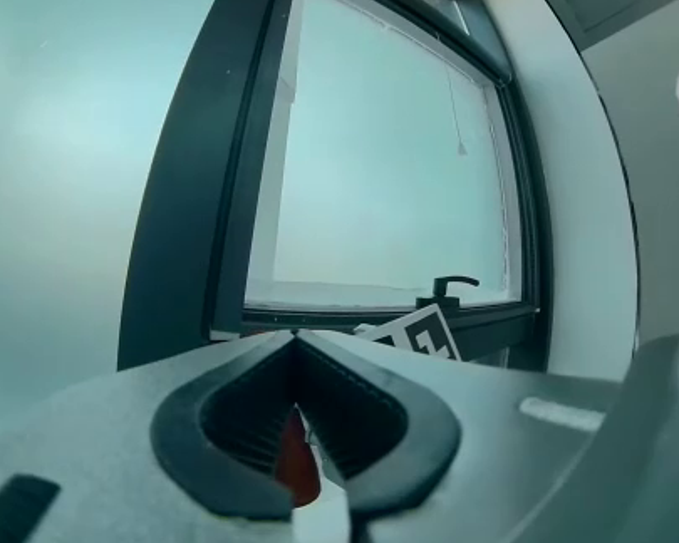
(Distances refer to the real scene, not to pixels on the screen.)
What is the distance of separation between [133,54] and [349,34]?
47.9 cm

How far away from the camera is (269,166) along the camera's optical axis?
35.6 centimetres

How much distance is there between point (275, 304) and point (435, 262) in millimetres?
356

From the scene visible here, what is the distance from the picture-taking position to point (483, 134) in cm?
70.7

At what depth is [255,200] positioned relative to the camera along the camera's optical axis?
0.27 metres

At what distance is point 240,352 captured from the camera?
0.09 metres

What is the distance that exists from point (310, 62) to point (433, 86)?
1.278 feet

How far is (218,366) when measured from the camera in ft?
0.27

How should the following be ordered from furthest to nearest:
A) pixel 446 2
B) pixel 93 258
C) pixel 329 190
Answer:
pixel 446 2 → pixel 329 190 → pixel 93 258

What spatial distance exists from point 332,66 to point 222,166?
385mm

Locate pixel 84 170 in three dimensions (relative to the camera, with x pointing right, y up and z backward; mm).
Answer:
(-320, 113, -204)

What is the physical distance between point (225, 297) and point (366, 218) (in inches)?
11.37

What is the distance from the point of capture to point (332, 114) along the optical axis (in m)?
0.41

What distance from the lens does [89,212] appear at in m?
0.21

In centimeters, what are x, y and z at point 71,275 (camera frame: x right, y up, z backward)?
(-31.9, -2.6, -21.0)

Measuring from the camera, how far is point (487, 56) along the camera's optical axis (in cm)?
60.2

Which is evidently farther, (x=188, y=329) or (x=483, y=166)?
(x=483, y=166)

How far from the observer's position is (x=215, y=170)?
0.22 meters

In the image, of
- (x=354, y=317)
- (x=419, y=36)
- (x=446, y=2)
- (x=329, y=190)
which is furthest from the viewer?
(x=446, y=2)

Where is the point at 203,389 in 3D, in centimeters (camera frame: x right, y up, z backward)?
(-3.8, -3.7, -6.7)

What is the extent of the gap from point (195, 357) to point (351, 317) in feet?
0.96

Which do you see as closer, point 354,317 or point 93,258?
point 93,258

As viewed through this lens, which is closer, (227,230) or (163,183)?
(163,183)
